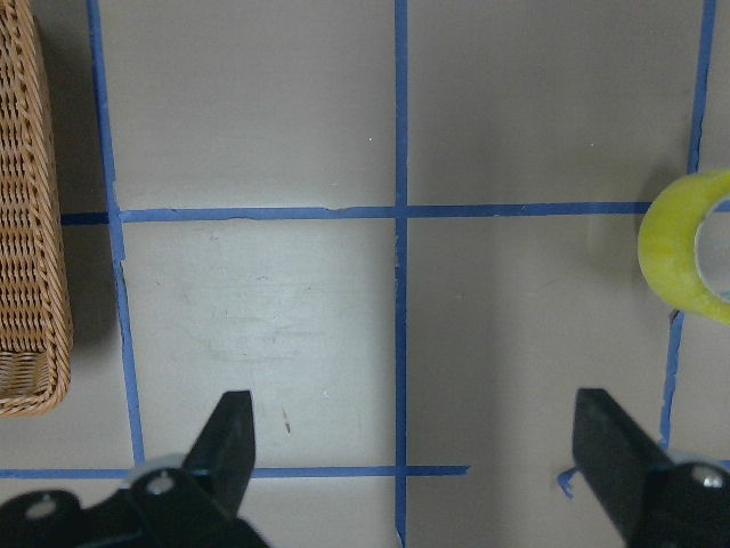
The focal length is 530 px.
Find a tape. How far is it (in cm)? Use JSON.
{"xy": [675, 216], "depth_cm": 38.9}
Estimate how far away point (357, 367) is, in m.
0.471
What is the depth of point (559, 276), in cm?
45.5
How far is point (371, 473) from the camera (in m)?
0.490
